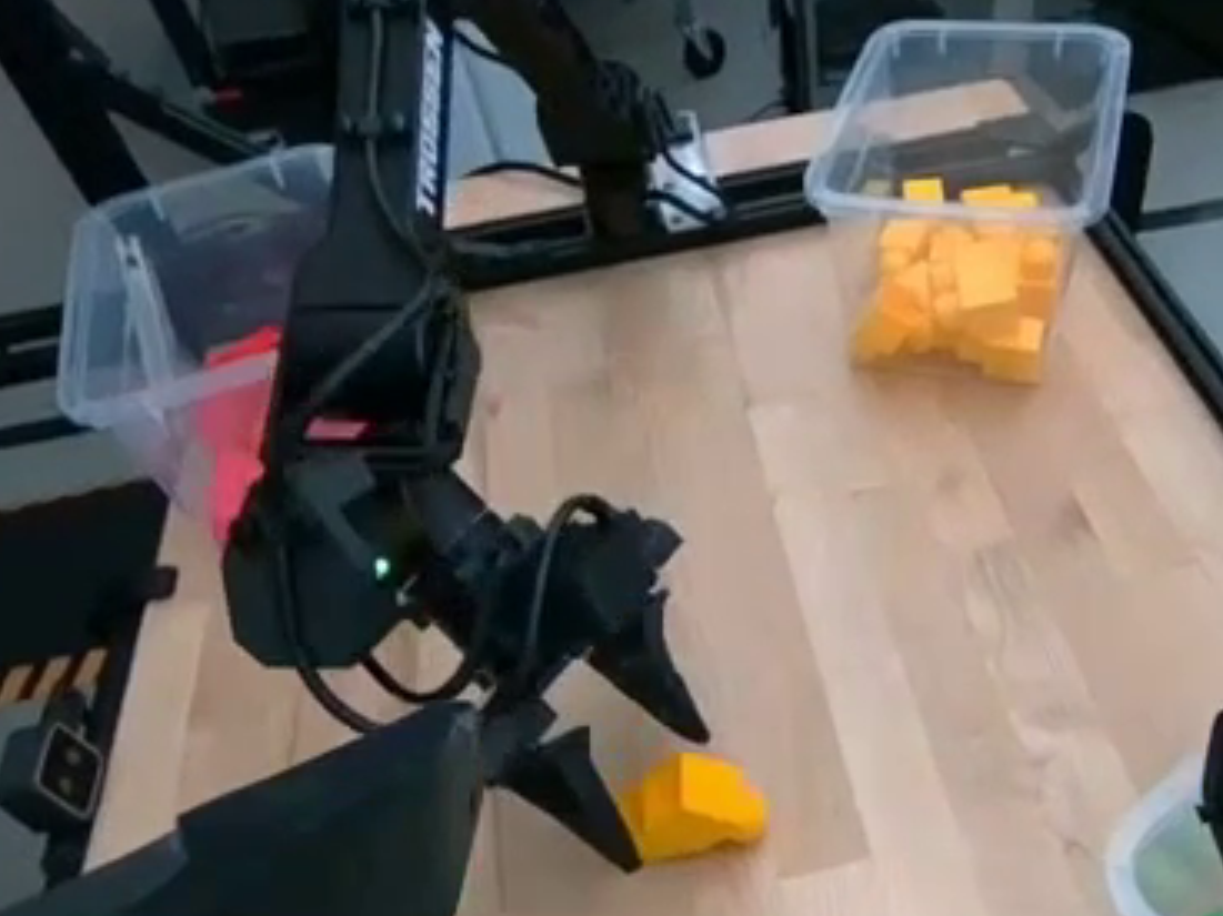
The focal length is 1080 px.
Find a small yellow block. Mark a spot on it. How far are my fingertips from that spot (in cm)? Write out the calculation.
Where the fingertips would meet: pixel (859, 741), depth ~ 10.9 cm
Small yellow block: pixel (694, 814), depth ~ 52.0 cm
Ahead = object depth - fingertip depth = 52.0 - 10.9 = 41.1 cm
Right of the fingertips ~ -4.0 cm
Down from the fingertips ~ 10.5 cm
Straight-line distance = sqrt(ahead**2 + right**2 + down**2) = sqrt(41.1**2 + (-4.0)**2 + 10.5**2) = 42.6 cm
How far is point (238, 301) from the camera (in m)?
0.843
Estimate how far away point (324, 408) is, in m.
0.430
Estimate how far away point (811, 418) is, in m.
0.760
